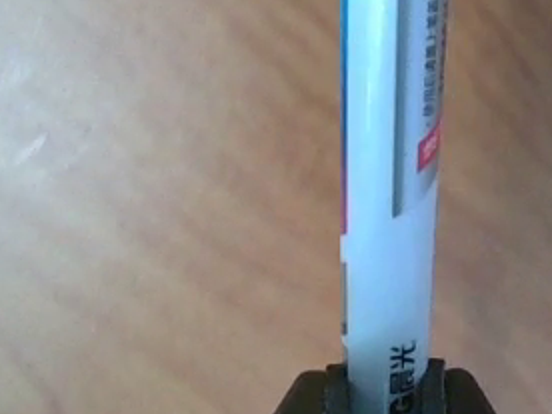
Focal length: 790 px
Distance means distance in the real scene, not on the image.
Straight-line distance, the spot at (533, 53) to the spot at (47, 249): 3 inches.
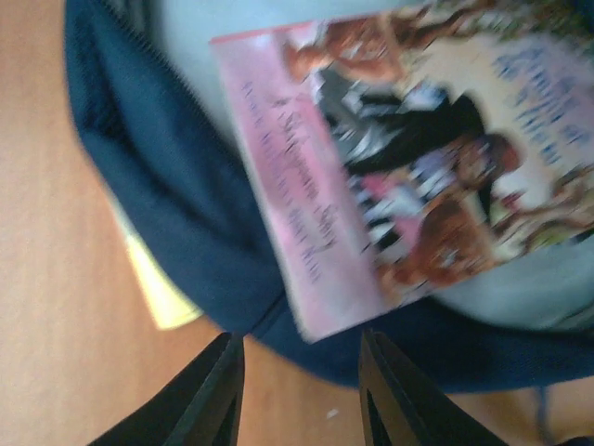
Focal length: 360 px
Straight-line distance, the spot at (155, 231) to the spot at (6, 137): 3 inches.
